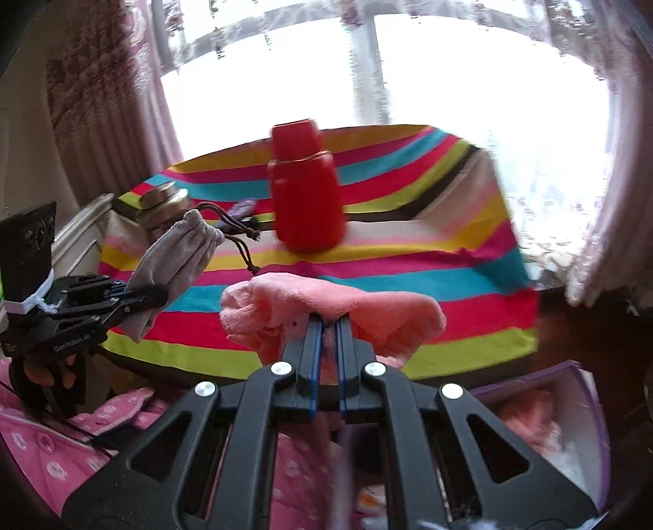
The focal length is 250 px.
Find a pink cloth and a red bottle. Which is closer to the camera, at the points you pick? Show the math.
Pink cloth: at (335, 310), depth ~ 11.2 cm
Red bottle: at (306, 191), depth ~ 38.9 cm
Compare the depths: 11.2 < 38.9
Closer: pink cloth
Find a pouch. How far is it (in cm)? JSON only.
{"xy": [180, 260], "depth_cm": 18.5}
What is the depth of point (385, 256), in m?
0.406
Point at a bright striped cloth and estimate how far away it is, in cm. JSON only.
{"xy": [408, 252], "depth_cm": 39.9}
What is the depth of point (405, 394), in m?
0.065
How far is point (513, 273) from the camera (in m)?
0.298
